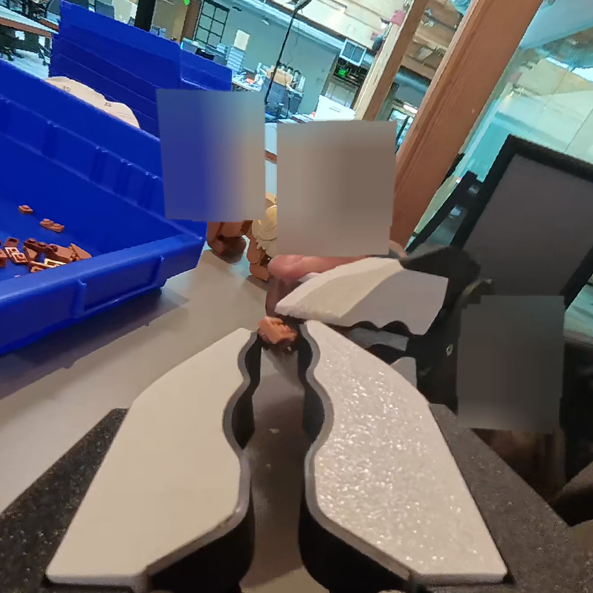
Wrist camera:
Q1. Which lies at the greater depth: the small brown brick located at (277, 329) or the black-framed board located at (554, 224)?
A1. That's the black-framed board.

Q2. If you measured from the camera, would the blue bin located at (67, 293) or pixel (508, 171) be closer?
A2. The blue bin located at (67, 293) is closest.

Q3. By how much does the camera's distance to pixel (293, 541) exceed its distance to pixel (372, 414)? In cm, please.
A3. by 10.8 centimeters

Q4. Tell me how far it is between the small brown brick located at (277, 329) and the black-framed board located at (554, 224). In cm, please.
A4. About 86.6 centimeters apart.

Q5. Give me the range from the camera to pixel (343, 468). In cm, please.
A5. 7.7 centimeters, roughly.

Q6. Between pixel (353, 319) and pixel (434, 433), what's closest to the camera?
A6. Should be pixel (434, 433).

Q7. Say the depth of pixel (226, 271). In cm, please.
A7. Its depth is about 46.6 centimeters.

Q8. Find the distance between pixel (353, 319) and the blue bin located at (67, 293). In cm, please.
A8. About 15.4 centimeters.

